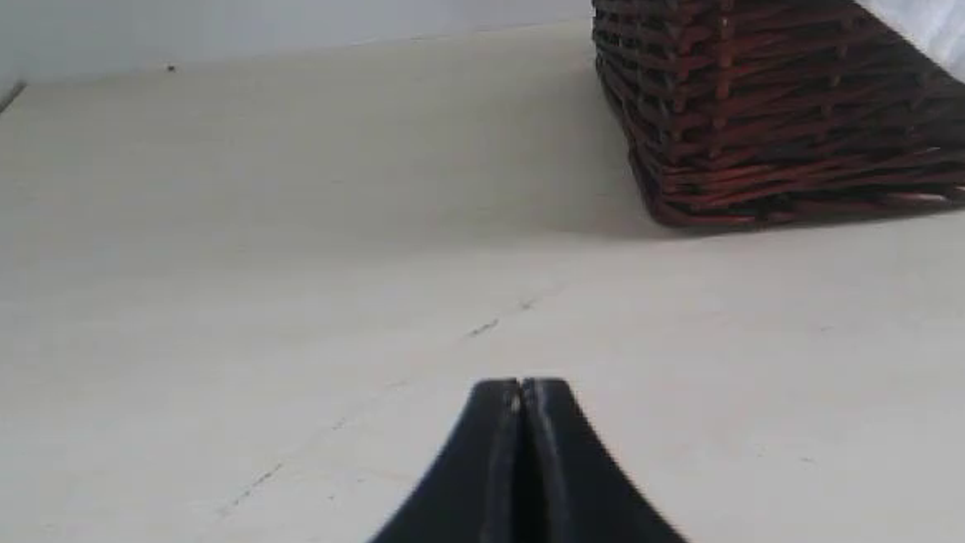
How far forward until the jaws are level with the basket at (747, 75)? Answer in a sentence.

Counting only the direction the gripper points, the basket at (747, 75) is ahead of the jaw tips by 27.7 cm.

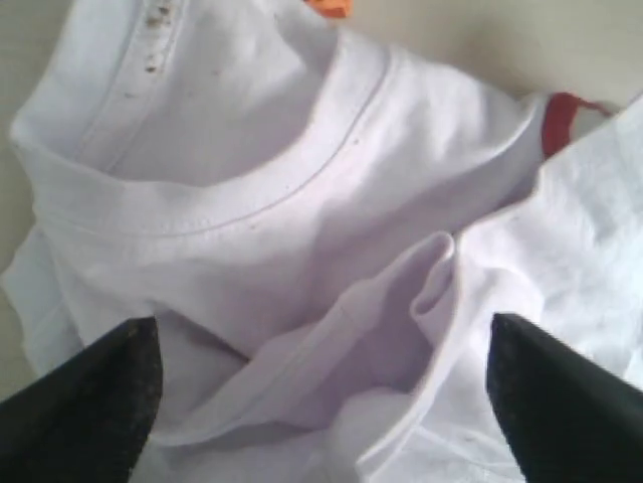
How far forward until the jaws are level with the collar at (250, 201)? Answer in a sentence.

Counting only the direction the gripper points, the collar at (250, 201) is ahead of the jaw tips by 3.0 cm.

